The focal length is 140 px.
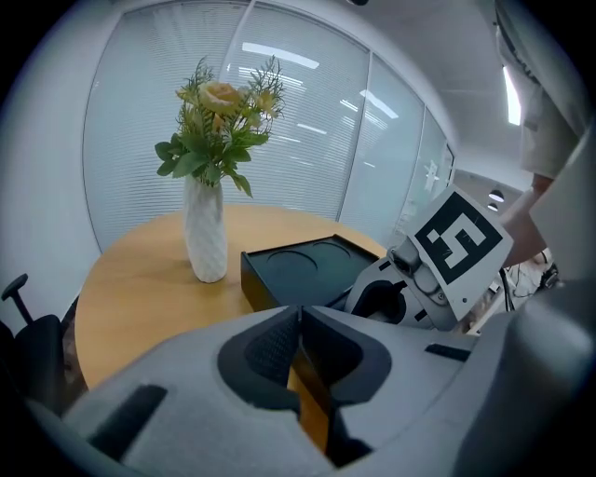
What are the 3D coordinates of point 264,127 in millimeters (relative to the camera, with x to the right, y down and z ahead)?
(-217, -700, 730)

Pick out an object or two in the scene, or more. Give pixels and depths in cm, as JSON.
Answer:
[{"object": "lid", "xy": [303, 271], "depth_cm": 22.1}]

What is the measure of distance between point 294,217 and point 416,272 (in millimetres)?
626

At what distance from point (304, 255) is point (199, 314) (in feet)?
0.67

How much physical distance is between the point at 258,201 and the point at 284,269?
0.83 m

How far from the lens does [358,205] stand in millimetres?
1276

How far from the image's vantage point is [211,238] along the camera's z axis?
0.20 metres

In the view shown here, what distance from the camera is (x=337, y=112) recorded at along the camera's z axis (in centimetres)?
81.1

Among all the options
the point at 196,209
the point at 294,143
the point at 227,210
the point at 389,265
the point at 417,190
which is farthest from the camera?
the point at 417,190

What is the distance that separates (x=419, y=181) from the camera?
1.47 m

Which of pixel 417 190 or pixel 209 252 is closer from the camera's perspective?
pixel 209 252

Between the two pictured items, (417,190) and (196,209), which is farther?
(417,190)

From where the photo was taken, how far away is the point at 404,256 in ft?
0.38

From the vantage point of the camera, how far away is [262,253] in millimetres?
242

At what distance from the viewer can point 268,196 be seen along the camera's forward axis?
3.120 ft

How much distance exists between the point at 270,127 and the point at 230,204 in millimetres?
548

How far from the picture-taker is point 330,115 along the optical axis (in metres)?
0.81

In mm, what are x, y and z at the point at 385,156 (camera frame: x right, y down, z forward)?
(838, -795, 1124)
